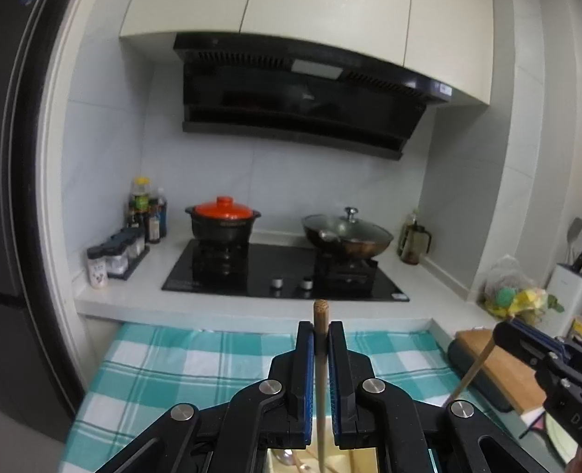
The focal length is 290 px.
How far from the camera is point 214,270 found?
2.780ft

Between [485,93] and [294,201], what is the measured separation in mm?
878

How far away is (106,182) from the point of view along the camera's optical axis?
0.756m

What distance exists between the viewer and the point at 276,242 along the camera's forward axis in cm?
119.2

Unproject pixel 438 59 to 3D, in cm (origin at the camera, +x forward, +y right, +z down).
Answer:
(70.6, 45.6, -58.7)

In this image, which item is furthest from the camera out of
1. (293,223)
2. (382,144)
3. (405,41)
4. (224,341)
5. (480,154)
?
(293,223)

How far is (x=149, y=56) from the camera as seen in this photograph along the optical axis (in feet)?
2.638

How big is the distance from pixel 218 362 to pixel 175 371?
0.100 m

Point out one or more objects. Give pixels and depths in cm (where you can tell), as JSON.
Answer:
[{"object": "metal spoon", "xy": [285, 458], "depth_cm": 29.2}, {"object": "glass-lidded wok", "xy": [348, 230]}, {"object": "black hob", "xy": [282, 270]}, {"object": "orange-lidded pot", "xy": [222, 219], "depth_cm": 81.8}, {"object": "range hood", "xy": [302, 93], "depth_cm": 89.4}]

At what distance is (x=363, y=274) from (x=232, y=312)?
0.467 m

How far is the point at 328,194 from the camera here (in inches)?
46.96

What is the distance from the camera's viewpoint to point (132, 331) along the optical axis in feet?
1.970

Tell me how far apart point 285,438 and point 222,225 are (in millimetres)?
797

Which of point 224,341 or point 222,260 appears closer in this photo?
point 224,341

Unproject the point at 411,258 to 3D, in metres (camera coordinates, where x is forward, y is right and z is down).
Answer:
(1.170, 0.527, 0.093)

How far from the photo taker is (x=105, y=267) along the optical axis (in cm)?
65.9

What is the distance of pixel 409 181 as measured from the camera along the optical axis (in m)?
1.211

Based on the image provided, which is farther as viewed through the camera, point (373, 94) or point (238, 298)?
point (373, 94)
